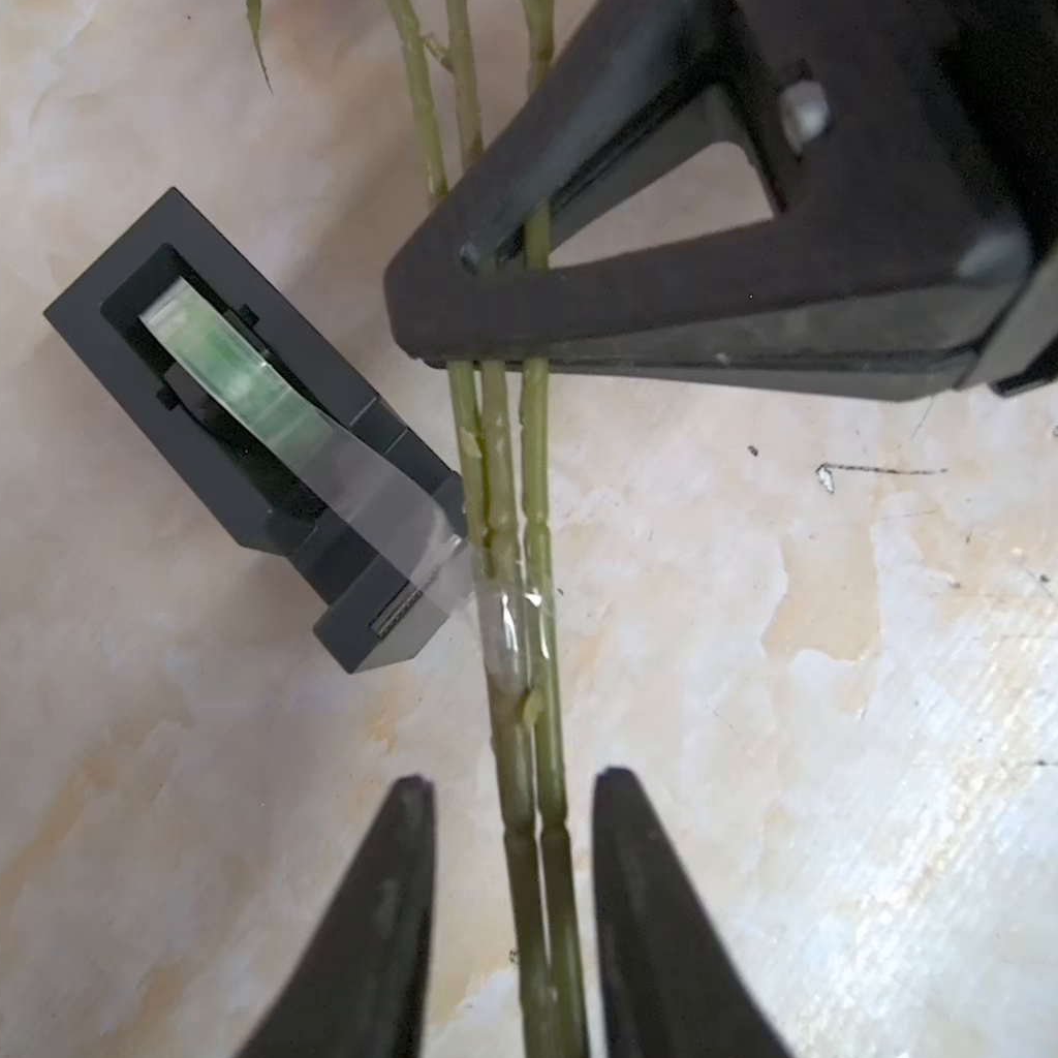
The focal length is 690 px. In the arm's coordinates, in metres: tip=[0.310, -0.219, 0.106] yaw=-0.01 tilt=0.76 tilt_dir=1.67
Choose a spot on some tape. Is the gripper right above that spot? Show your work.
Tape: pixel (235, 374)
Where the gripper would land: (503, 820)
Gap right in the image ≈ -0.062 m
Gap up in the image ≈ 0.075 m
Image right, in the arm's axes = (cos(yaw), sin(yaw)) = (cos(-0.01), sin(-0.01)) = (1.000, -0.010)
Image up, in the arm's axes = (-sin(yaw), cos(yaw)) = (0.010, 1.000)
Move = gap right × image right + gap up × image up = -0.062 × (1.000, -0.010) + 0.075 × (0.010, 1.000) = (-0.061, 0.076) m
Target = tip + move = (0.310, -0.219) + (-0.061, 0.076) = (0.249, -0.143) m
Distance to move = √((-0.061)² + 0.076²) = 0.097 m
Lined up (within 0.02 m)? 0.097 ≥ 0.02, so no
